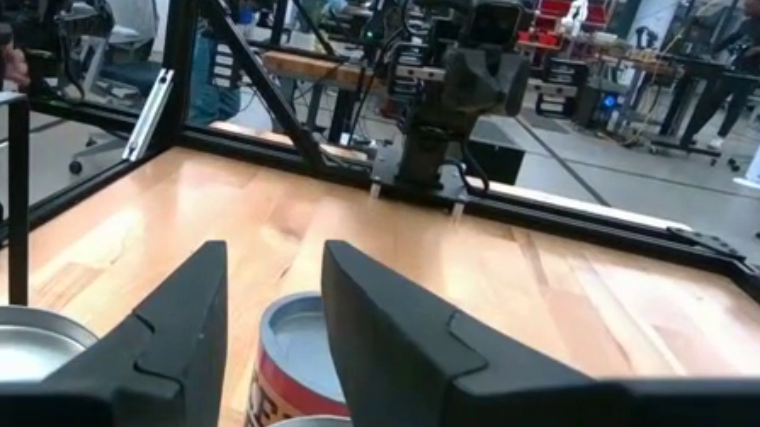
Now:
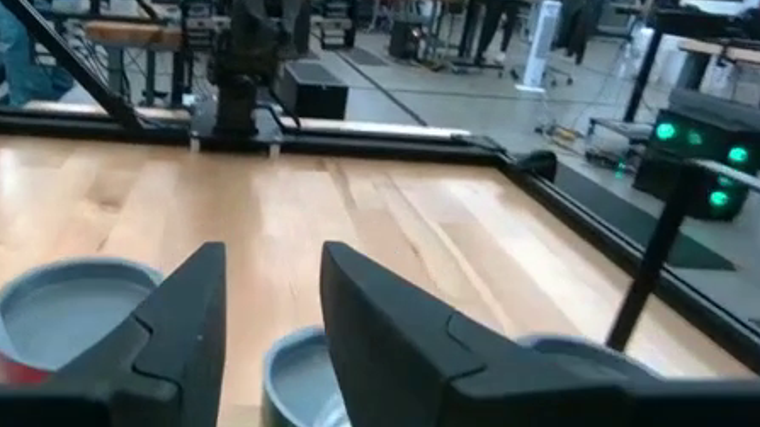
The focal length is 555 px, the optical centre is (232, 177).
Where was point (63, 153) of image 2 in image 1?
[247, 176]
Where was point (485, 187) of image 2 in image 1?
[711, 296]
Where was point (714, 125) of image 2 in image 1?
out of view
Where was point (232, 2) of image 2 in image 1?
[443, 54]
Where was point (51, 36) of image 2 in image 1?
[255, 66]
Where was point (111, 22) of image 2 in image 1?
[289, 54]
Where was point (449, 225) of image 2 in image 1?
[664, 330]
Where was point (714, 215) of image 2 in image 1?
out of view
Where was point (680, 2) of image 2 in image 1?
out of view
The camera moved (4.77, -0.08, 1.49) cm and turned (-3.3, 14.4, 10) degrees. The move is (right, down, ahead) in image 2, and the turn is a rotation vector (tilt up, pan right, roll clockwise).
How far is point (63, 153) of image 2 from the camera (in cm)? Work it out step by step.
Same point in image 1: (247, 176)
Lens distortion: small
Corrected for the turn = (247, 176) rotated by (3.3, -14.4, -10) degrees = (103, 153)
Disparity in x = 103 - 63 = 40 px
Pixels from centre = 103 - 232 = -129 px
Depth = (focal length * move right - pixels from centre * move ahead) / disparity = (555 * 4.77 - (-129) * 1.49) / 40 = (2647.35 - (-192.21)) / 40 = 2839.56 / 40 = 71.0 cm
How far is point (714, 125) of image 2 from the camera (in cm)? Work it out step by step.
Same point in image 1: out of view, so can't triangulate
Depth by eye ≈ 290.2 cm
